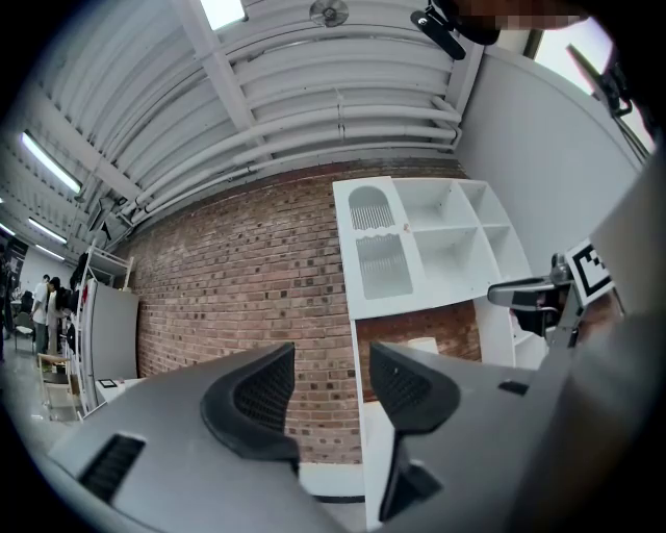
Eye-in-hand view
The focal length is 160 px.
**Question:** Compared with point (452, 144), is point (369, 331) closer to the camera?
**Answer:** yes

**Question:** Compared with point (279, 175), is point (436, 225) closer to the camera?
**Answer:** yes

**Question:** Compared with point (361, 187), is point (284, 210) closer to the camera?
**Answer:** no

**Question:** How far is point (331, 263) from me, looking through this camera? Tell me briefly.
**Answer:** Depth: 94.7cm.

